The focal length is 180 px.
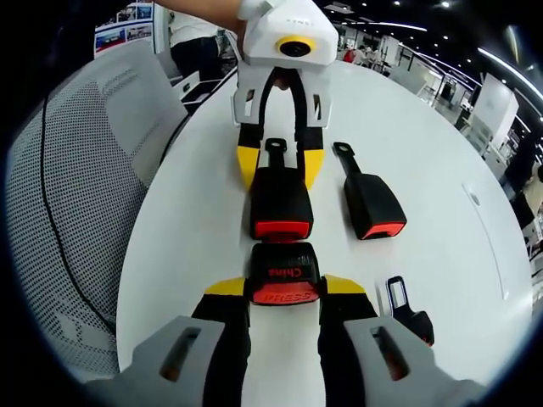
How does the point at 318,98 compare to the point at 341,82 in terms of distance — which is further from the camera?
the point at 341,82

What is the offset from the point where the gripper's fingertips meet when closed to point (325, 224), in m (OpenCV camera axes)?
(0.040, -0.042, 0.037)

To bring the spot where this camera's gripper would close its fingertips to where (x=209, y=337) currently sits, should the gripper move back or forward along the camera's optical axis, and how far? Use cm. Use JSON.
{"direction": "back", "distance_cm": 7.6}

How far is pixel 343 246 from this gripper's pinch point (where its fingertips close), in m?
0.06

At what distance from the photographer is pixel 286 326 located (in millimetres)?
106

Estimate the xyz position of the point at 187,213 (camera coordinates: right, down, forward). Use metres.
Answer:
(-0.085, 0.009, 0.155)

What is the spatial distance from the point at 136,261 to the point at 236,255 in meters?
0.10

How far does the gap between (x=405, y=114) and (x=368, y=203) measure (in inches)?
17.48

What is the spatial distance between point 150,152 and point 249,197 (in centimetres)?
17.8

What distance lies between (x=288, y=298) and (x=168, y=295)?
9.2cm

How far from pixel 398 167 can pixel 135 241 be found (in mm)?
350

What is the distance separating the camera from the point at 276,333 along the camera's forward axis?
4.03 inches

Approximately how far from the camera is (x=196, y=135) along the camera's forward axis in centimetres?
23.6

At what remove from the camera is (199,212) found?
0.16m

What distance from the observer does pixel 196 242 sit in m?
0.14

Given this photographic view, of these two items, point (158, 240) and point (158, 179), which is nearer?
point (158, 240)

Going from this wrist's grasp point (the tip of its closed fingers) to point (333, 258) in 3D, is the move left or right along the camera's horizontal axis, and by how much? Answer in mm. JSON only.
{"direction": "right", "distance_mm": 43}

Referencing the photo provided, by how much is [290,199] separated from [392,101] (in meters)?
0.55

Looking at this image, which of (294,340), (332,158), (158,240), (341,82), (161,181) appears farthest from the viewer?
(341,82)

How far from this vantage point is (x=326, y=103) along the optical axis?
152 mm

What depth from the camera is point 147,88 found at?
18.6 cm

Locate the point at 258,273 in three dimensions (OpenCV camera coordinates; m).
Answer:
(-0.013, 0.047, 0.114)

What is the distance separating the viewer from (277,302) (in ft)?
0.35

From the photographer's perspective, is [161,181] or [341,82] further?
[341,82]

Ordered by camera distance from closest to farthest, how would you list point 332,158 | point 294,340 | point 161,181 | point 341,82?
1. point 294,340
2. point 161,181
3. point 332,158
4. point 341,82

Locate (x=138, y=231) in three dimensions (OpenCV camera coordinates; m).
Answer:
(-0.136, 0.027, 0.136)

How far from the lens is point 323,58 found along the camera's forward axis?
0.357ft
